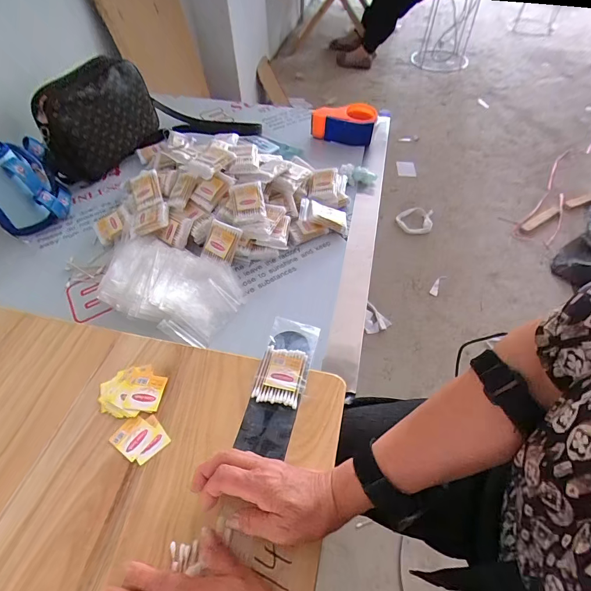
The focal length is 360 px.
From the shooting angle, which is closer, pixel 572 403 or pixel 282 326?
pixel 572 403

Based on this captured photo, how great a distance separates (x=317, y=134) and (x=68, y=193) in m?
0.580

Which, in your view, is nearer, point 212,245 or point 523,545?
point 523,545

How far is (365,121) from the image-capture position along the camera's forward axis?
33.55 inches

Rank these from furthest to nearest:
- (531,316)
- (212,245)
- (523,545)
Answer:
(531,316)
(212,245)
(523,545)

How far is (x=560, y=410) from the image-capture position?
0.219 meters

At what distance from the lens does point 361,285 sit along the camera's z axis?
1.962 feet

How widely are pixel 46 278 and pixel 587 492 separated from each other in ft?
2.590

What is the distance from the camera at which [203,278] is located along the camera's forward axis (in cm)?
57.6

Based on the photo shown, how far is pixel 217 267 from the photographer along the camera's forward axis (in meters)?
0.597

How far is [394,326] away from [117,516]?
2.946ft

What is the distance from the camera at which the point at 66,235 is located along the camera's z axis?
694mm

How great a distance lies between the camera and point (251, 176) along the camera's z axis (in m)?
0.664

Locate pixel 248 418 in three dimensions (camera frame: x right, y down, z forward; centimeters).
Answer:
(-5.6, 14.6, 42.2)

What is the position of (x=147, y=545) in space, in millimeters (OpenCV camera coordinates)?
(-143, 241, 342)

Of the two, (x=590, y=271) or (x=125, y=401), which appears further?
(x=590, y=271)

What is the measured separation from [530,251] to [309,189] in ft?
3.309

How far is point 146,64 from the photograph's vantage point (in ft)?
4.134

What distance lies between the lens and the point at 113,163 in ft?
2.614

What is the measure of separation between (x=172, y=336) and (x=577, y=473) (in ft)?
1.556

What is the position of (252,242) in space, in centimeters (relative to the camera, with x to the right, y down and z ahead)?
(-7.6, -9.4, 62.9)

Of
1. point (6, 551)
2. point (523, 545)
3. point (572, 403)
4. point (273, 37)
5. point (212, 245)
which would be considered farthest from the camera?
point (273, 37)

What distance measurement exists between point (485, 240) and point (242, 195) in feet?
3.477
